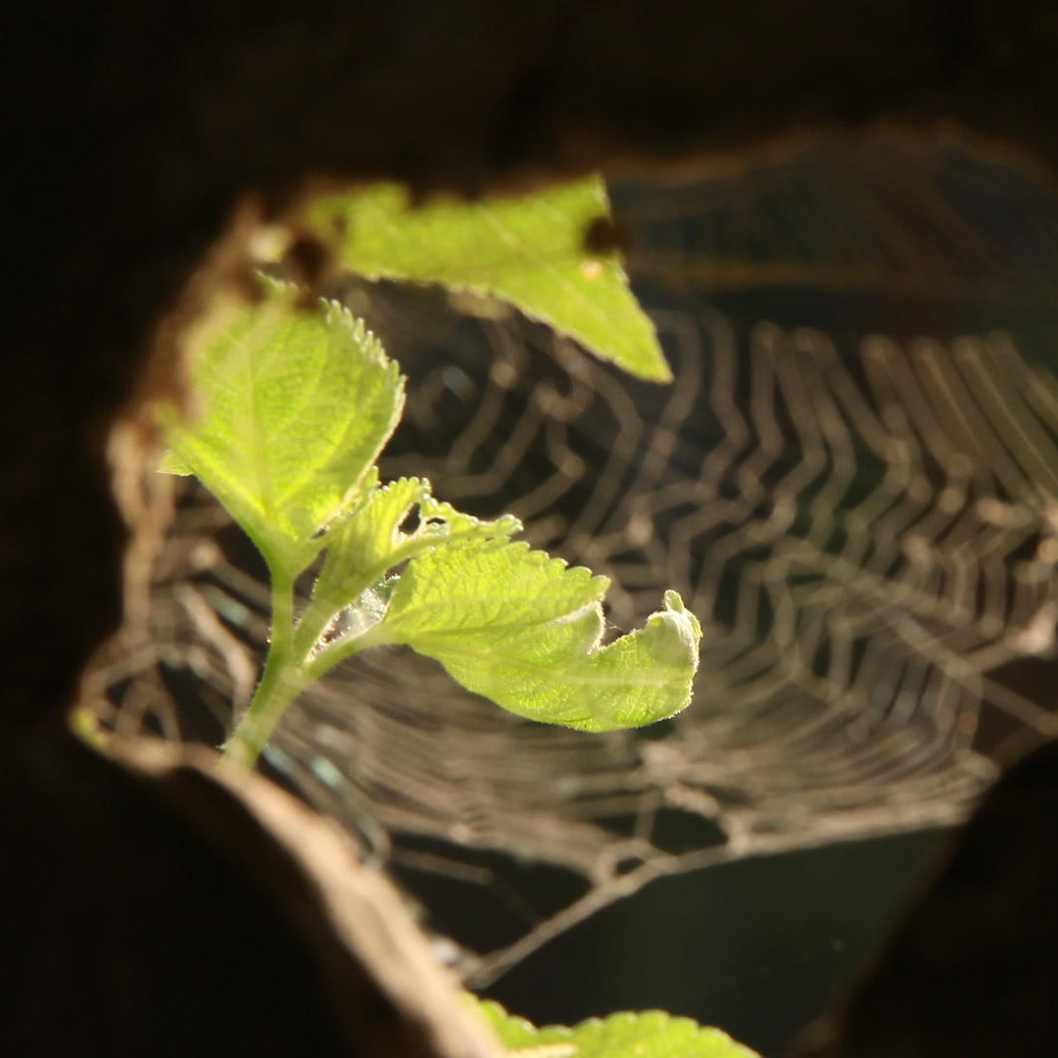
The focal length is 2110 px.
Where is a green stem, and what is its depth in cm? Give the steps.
Position in the image: (271, 679)
Edges: (246, 769), (294, 575)
Size in pixels = sqrt((294 - 246)**2 + (769 - 575)**2) = 200 px
Real size ~ 1.6 cm
Distance from the camera = focal length * real size / size in pixels = 2110 * 1.6 / 200 = 16.9 cm
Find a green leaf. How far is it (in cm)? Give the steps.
Position in the image: (503, 258)
Edges: (318, 201), (650, 321)
Size in pixels = sqrt((650 - 318)**2 + (321 - 201)**2) = 353 px
Real size ~ 3.1 cm
Distance from the camera = focal length * real size / size in pixels = 2110 * 3.1 / 353 = 18.5 cm
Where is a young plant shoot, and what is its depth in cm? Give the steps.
Position in the image: (396, 529)
Edges: (336, 199), (493, 701)
Size in pixels = sqrt((493 - 336)**2 + (701 - 199)**2) = 526 px
Real size ~ 4.4 cm
Distance from the camera = focal length * real size / size in pixels = 2110 * 4.4 / 526 = 17.7 cm
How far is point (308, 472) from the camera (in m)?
0.173
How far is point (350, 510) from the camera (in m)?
0.180
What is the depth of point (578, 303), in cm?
19.3
